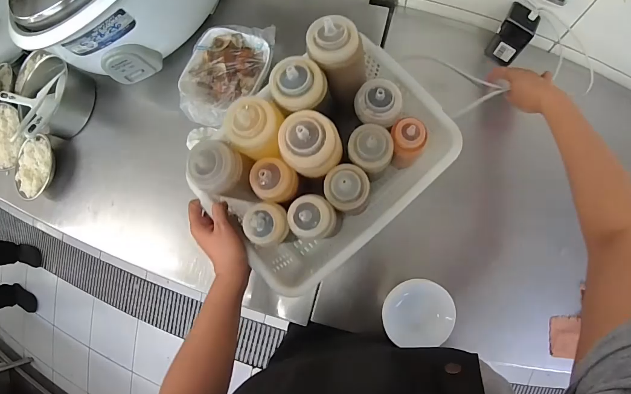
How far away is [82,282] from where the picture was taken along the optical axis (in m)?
1.680

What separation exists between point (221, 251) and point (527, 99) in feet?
1.573

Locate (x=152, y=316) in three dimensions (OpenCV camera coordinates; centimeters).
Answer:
(-79.5, 57.1, 160.8)

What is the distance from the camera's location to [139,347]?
1600 mm

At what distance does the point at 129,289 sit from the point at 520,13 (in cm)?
184.2

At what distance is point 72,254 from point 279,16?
1.668 meters

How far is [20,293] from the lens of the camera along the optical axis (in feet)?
5.604

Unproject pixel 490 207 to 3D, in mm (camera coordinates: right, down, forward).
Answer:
(398, 24, 782)

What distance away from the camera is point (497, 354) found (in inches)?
20.39

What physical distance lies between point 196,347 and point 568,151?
535mm

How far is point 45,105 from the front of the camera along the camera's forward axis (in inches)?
24.06

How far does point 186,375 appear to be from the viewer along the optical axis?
414 mm

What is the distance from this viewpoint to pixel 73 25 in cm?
44.0

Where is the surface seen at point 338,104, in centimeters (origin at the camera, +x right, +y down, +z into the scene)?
(3.0, -12.5, 49.2)

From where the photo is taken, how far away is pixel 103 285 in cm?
164.7

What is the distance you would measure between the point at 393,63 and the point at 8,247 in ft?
8.151

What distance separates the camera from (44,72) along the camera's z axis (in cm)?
64.1

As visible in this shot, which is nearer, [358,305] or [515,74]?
[515,74]

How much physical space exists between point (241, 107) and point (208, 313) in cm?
26.1
